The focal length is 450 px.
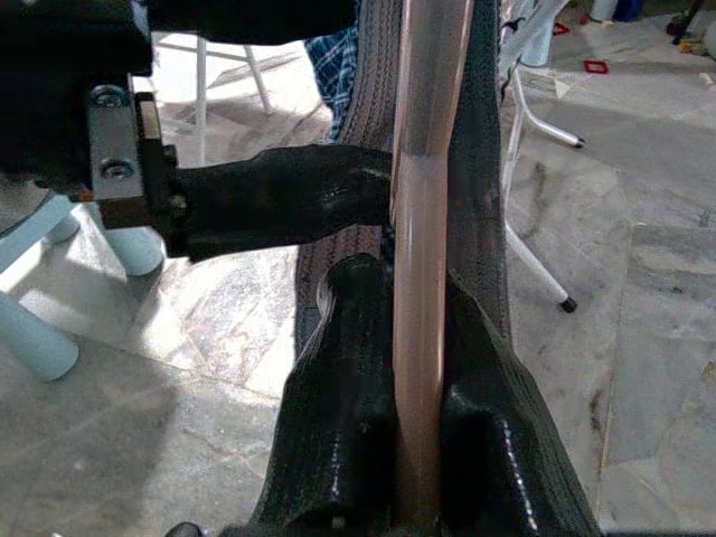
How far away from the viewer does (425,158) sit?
0.065 meters

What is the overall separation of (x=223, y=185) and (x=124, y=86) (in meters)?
0.031

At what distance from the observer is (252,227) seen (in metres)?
0.116

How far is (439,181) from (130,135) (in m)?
0.072

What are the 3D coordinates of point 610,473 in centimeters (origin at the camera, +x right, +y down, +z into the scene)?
(42.3, 35.2, 76.3)

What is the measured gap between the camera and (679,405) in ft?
2.722

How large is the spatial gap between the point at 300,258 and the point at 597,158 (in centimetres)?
130.1

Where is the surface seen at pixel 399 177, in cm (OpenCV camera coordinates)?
(0.6, -1.3, 6.7)

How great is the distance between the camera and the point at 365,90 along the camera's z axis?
5.23 inches

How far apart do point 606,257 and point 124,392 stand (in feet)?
3.413

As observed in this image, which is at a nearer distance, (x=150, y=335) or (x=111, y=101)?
(x=111, y=101)

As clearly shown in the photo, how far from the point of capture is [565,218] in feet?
3.570

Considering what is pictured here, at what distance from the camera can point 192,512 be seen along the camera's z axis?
72.5cm

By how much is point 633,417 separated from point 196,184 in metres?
0.933

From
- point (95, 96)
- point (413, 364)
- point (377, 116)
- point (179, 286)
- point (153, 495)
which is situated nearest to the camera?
point (413, 364)

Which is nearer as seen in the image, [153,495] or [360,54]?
[360,54]

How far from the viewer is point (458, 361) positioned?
2.44 inches

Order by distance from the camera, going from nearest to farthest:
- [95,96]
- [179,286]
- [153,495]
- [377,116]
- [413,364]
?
[413,364] → [95,96] → [377,116] → [153,495] → [179,286]

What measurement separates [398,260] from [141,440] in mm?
883

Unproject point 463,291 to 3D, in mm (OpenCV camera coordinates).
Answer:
(18, 4, 76)

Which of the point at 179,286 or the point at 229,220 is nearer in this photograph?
the point at 229,220

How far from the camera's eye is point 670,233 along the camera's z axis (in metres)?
1.064

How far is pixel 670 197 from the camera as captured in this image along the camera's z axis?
44.67 inches
